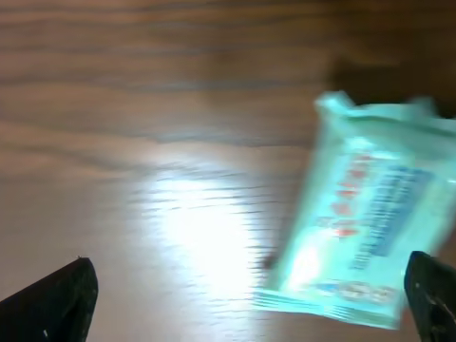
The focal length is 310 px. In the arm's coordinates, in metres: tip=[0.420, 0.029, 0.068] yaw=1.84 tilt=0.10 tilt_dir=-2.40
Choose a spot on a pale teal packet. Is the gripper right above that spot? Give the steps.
Pale teal packet: pixel (401, 161)
Going straight down, the gripper lands at: (252, 186)
Error right in the picture ≈ 0.067 m
Error up in the picture ≈ 0.023 m
Picture right, in the arm's axes = (cos(yaw), sin(yaw)) = (cos(1.84), sin(1.84)) = (-0.266, 0.964)
Picture up, in the arm's axes = (-sin(yaw), cos(yaw)) = (-0.964, -0.266)
Move = error right · picture right + error up · picture up = 0.067 · (-0.266, 0.964) + 0.023 · (-0.964, -0.266) = (-0.040, 0.058) m
Goal = tip + move = (0.420, 0.029) + (-0.040, 0.058) = (0.380, 0.087) m
Distance to move = √((-0.040)² + 0.058²) = 0.070 m
Lined up (within 0.02 m)? 0.070 ≥ 0.02, so no
